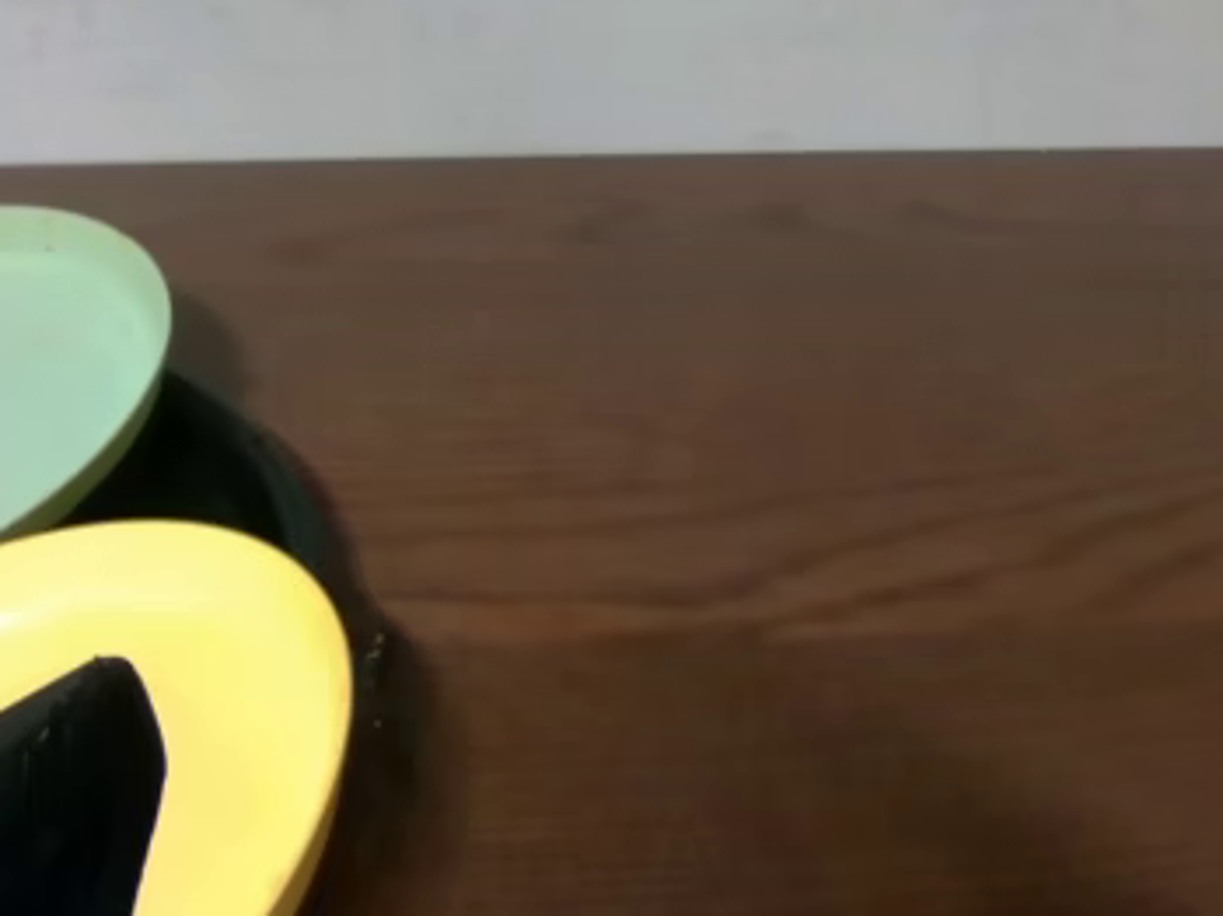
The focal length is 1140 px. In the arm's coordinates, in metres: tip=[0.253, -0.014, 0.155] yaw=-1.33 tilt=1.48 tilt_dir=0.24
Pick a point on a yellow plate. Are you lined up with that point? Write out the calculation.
Yellow plate: pixel (169, 596)
Spot straight below the gripper: below the image
Offset right in the image ≈ -0.135 m
Offset up in the image ≈ 0.156 m
Image right, in the arm's axes = (cos(yaw), sin(yaw)) = (cos(-1.33), sin(-1.33)) = (0.238, -0.971)
Image up, in the arm's axes = (-sin(yaw), cos(yaw)) = (0.971, 0.238)
Move = offset right × image right + offset up × image up = -0.135 × (0.238, -0.971) + 0.156 × (0.971, 0.238) = (0.119, 0.168) m
Goal = tip + move = (0.253, -0.014) + (0.119, 0.168) = (0.372, 0.154) m
Distance to move = √(0.119² + 0.168²) = 0.206 m
Lined up (within 0.02 m)? 0.206 ≥ 0.02, so no
